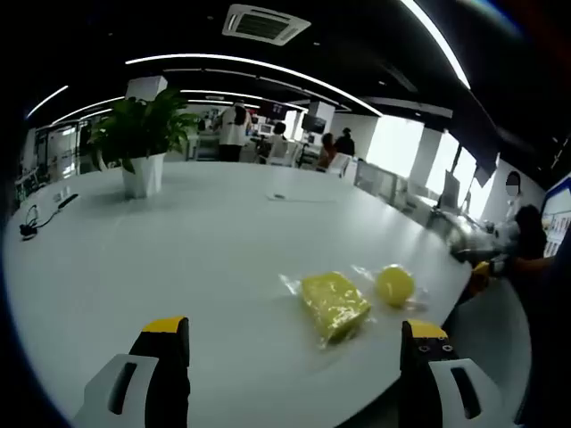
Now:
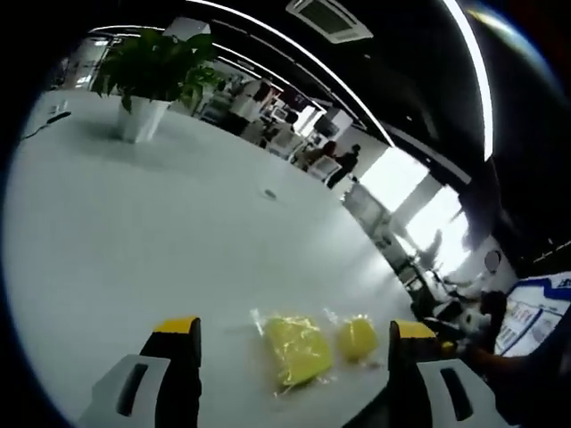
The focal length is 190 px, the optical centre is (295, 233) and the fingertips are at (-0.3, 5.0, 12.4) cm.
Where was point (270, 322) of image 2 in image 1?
[300, 283]
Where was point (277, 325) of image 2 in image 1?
[306, 284]
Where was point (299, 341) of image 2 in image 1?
[331, 294]
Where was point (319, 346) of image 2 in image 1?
[353, 293]
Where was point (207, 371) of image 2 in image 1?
[251, 337]
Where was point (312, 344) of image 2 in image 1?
[345, 293]
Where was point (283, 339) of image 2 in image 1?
[314, 294]
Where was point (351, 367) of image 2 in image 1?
[395, 312]
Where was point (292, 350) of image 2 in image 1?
[325, 303]
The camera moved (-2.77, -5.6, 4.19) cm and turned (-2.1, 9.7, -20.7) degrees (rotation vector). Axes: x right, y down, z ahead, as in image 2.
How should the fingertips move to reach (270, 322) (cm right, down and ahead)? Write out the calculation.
Match in image 1: (300, 283)
Lens distortion: too large to triangulate
Depth by eye ≈ 20.9 cm
Right of the camera ≈ -3.1 cm
Down from the camera ≈ 10.8 cm
From the fingertips = (right, down, depth) − fingertips = (-3.1, 10.8, 20.9) − (-0.3, 5.0, 12.4) = (-2.8, 5.8, 8.5) cm
Between the fingers? no
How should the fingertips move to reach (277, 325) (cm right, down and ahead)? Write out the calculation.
Match in image 1: (306, 284)
Lens distortion: too large to triangulate
Depth by eye ≈ 20.6 cm
Right of the camera ≈ -2.2 cm
Down from the camera ≈ 11.1 cm
From the fingertips = (right, down, depth) − fingertips = (-2.2, 11.1, 20.6) − (-0.3, 5.0, 12.4) = (-1.9, 6.1, 8.2) cm
Between the fingers? no
